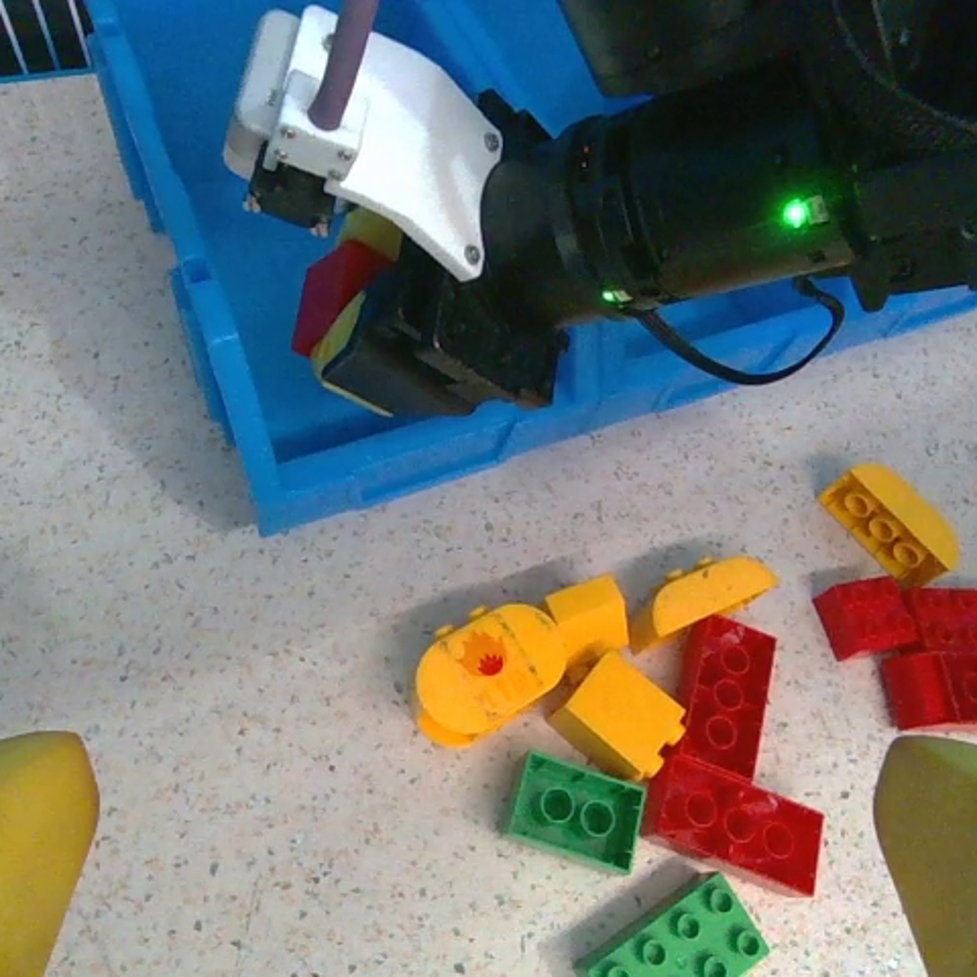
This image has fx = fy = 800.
Q1. In the camera image, which side of the hand is the dozen loose bricks at (x=723, y=682) on: right or left? Answer in JSON.
A1. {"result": "right"}

Q2. When the tray at (x=432, y=452) is moved to the dozen loose bricks at (x=723, y=682), is the motion up or down in the image? Answer in JSON.
A2. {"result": "down"}

Q3. Which horizontal direction in the frame leads the tray at (x=432, y=452) to the dozen loose bricks at (x=723, y=682)? Answer in JSON.
A3. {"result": "right"}

